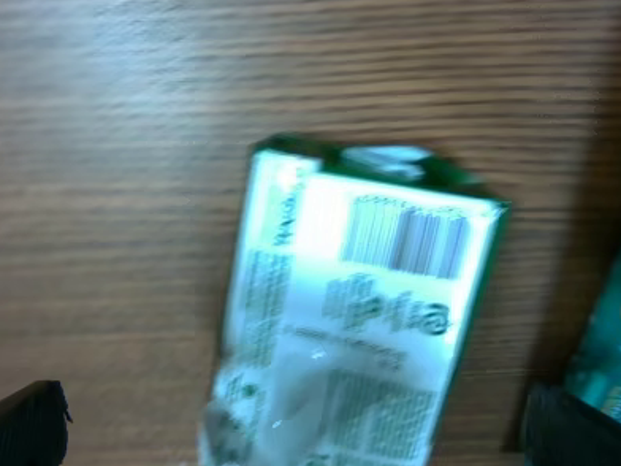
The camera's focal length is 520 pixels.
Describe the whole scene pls A blurry close-up looks down at a brown wood-grain surface with a white-labelled, green-edged package lying on it. Part of a teal item shows at the right edge, next to a dark shadow. Dark gripper tips poke in at the lower left and lower right corners.
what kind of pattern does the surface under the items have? It has a streaky brown wood grain running roughly side to side.
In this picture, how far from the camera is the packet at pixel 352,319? 0.117 meters
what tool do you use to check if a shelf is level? a spirit level
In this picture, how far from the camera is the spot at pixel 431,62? 0.126 meters
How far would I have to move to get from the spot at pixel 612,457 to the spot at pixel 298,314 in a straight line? 0.065 meters
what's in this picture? A small green and white package with a barcode and printed text lies on a brown wood-grain surface, seen from a gripper's camera.
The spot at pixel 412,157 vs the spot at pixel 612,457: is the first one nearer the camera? no
